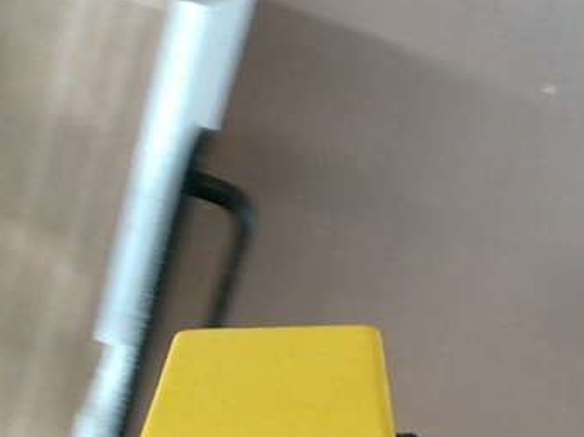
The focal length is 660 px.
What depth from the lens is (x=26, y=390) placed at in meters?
0.369

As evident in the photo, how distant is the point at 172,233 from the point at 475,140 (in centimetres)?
21.6

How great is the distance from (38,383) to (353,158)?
22.7cm

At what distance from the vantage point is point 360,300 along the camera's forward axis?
1.489 feet

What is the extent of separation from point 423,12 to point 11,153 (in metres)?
0.238

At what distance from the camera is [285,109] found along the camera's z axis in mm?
419

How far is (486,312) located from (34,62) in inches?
12.31

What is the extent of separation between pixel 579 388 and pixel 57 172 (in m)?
0.363

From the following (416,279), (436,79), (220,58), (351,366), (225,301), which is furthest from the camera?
(416,279)

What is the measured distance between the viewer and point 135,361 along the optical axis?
11.51 inches

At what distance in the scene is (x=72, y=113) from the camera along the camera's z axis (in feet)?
1.000

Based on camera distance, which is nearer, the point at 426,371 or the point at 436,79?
the point at 436,79

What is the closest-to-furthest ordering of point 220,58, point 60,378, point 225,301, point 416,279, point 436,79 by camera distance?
point 220,58 < point 225,301 < point 60,378 < point 436,79 < point 416,279

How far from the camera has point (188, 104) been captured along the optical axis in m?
0.233

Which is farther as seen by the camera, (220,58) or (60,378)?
(60,378)

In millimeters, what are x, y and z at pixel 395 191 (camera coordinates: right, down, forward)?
(67, -17, 423)

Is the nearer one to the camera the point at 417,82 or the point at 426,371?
the point at 417,82

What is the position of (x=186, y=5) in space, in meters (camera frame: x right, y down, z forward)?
(-0.034, -0.069, 0.216)

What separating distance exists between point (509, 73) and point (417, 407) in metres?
0.243

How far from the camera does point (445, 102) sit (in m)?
0.398

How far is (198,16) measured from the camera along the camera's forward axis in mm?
217

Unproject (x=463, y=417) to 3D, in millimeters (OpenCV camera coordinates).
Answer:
(125, 144, 470)

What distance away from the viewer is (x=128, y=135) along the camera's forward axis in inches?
12.03
